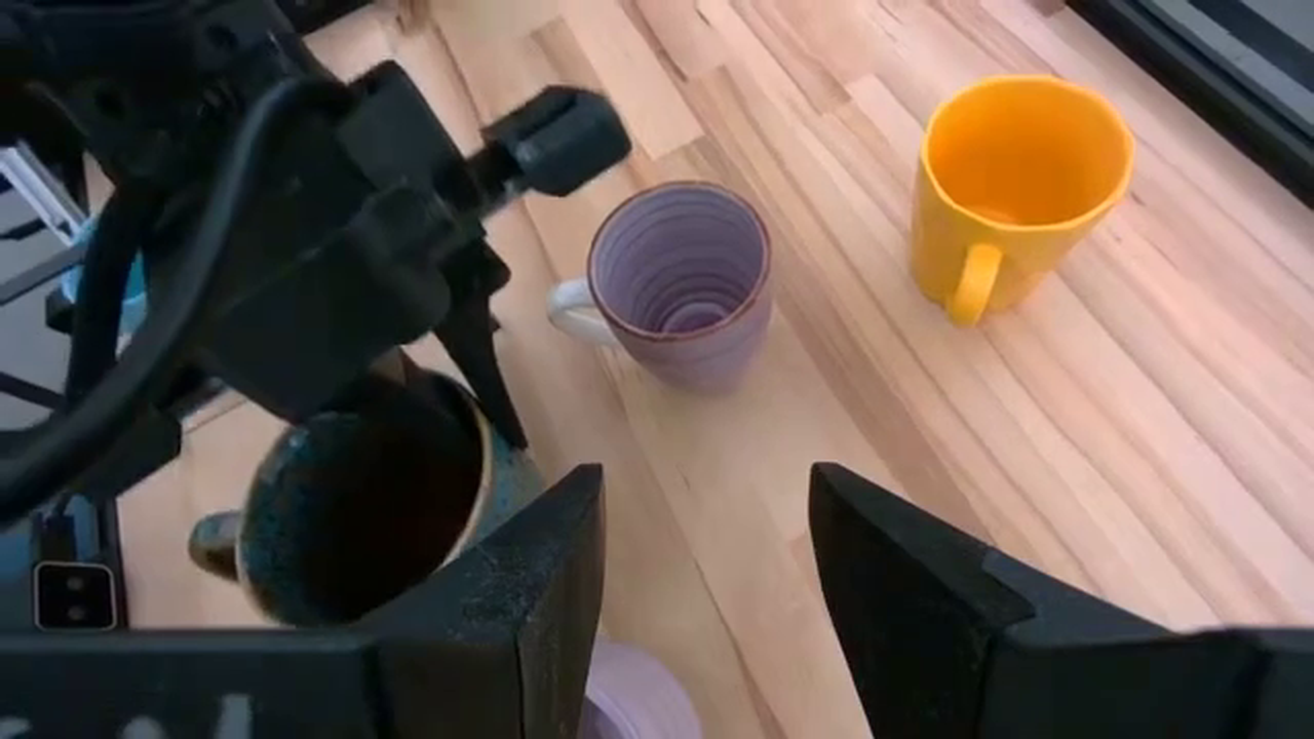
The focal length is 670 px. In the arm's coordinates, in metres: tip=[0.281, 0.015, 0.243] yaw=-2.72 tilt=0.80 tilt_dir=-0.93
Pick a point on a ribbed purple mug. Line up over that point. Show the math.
Ribbed purple mug: pixel (668, 300)
Where the gripper would land: (781, 614)
Offset right in the image: about -0.051 m
Offset up in the image: about 0.170 m
Image right, in the arm's axes = (cos(yaw), sin(yaw)) = (cos(-2.72), sin(-2.72)) = (-0.912, -0.409)
Image up, in the arm's axes = (-sin(yaw), cos(yaw)) = (0.409, -0.912)
Move = offset right * image right + offset up * image up = -0.051 * (-0.912, -0.409) + 0.170 * (0.409, -0.912) = (0.116, -0.134) m
New position = tip + move = (0.281, 0.015) + (0.116, -0.134) = (0.397, -0.119) m
Length of the move = sqrt(0.116^2 + (-0.134)^2) = 0.177 m
Lined up already (within 0.02 m)? 0.177 >= 0.02, so no
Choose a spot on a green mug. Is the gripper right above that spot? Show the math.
Green mug: pixel (366, 510)
Where the gripper would land: (781, 614)
Offset right in the image: about -0.161 m
Offset up in the image: about 0.034 m
Image right, in the arm's axes = (cos(yaw), sin(yaw)) = (cos(-2.72), sin(-2.72)) = (-0.912, -0.409)
Image up, in the arm's axes = (-sin(yaw), cos(yaw)) = (0.409, -0.912)
Move = offset right * image right + offset up * image up = -0.161 * (-0.912, -0.409) + 0.034 * (0.409, -0.912) = (0.161, 0.035) m
New position = tip + move = (0.281, 0.015) + (0.161, 0.035) = (0.442, 0.050) m
Length of the move = sqrt(0.161^2 + 0.035^2) = 0.165 m
Lined up (within 0.02 m)? 0.165 >= 0.02, so no
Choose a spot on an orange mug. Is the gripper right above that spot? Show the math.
Orange mug: pixel (1023, 173)
Where the gripper would land: (781, 614)
Offset right in the image: about 0.143 m
Offset up in the image: about 0.213 m
Image right, in the arm's axes = (cos(yaw), sin(yaw)) = (cos(-2.72), sin(-2.72)) = (-0.912, -0.409)
Image up, in the arm's axes = (-sin(yaw), cos(yaw)) = (0.409, -0.912)
Move = offset right * image right + offset up * image up = 0.143 * (-0.912, -0.409) + 0.213 * (0.409, -0.912) = (-0.043, -0.253) m
New position = tip + move = (0.281, 0.015) + (-0.043, -0.253) = (0.238, -0.238) m
Length of the move = sqrt((-0.043)^2 + (-0.253)^2) = 0.257 m
Lined up (within 0.02 m)? 0.257 >= 0.02, so no
